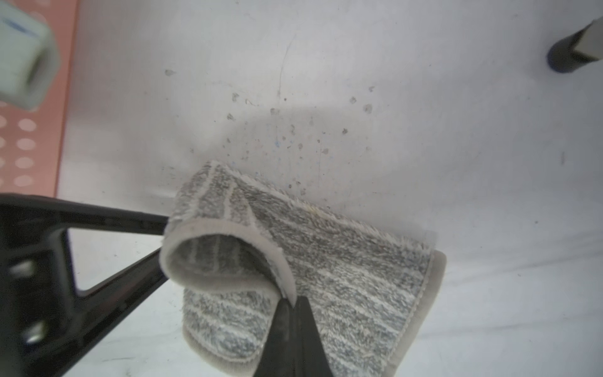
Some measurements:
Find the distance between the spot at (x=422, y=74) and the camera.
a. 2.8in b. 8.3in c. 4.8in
c

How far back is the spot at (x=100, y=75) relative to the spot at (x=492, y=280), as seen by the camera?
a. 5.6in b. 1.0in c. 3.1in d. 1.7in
d

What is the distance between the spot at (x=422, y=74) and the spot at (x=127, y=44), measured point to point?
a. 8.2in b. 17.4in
a

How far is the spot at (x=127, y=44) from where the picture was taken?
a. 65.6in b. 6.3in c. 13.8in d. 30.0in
b

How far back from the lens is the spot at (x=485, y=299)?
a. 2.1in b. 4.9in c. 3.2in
b

